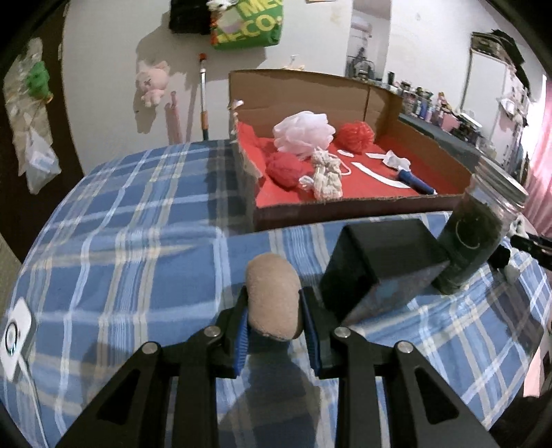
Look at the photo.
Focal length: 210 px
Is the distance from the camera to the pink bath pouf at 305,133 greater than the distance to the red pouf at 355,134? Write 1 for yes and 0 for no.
0
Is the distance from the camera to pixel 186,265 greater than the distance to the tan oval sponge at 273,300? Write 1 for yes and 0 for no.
1
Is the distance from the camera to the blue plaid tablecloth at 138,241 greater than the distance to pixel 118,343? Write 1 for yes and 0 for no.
1
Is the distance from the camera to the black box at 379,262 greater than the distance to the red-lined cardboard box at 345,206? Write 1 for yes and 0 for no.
0
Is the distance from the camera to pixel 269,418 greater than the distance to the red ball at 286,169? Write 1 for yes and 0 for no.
0
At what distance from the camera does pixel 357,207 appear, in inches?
7.4 inches
